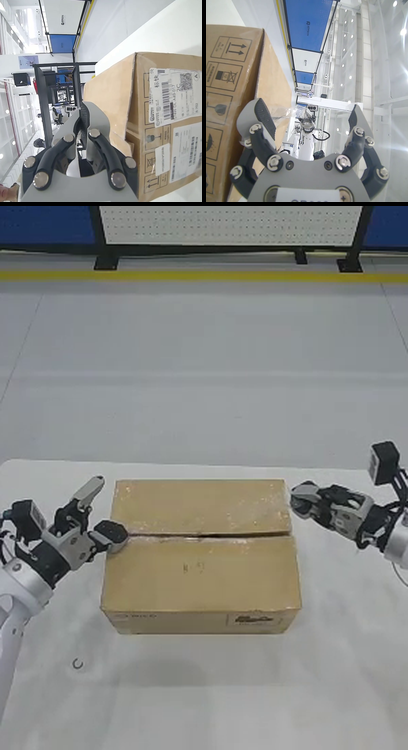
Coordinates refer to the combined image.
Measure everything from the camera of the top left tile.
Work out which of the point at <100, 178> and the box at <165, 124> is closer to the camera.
It's the point at <100, 178>.

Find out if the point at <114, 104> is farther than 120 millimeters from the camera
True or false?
true

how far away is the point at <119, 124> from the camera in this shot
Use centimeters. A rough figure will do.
Looks like 18 centimeters.

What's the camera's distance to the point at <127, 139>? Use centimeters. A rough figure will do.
Close to 18 centimeters.

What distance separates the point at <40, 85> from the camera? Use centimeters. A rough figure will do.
Close to 75 centimeters.

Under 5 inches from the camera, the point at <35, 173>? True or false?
true

